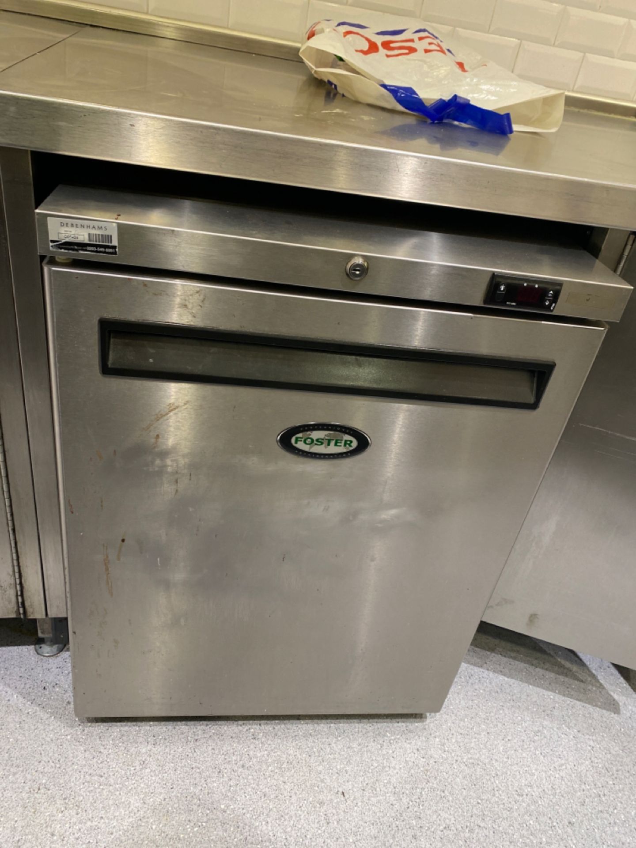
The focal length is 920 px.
How do the digital temperature controller at (522, 293) and the tesco carrier bag at (425, 75) compare, which is closer to the camera?
The digital temperature controller
Okay, the surface at (235, 543) versus the surface at (503, 725): which one's closer to the camera?
The surface at (235, 543)
Please report the distance between the lens and the surface at (258, 570). (Unit: metres)
Approx. 1.37m
Q: distance between the tesco carrier bag at (425, 75) and the surface at (258, 570), in metres?
Approx. 0.76m
If I drew a straight line from the surface at (235, 543) to the digital temperature controller at (522, 293), how long would it be, in metres?
Approx. 0.53m
Using depth, how far is the surface at (503, 725) from the surface at (265, 614), in metres?
Approx. 0.56m
What's the camera depth reading for the surface at (265, 614), in metres?
Approx. 1.42m
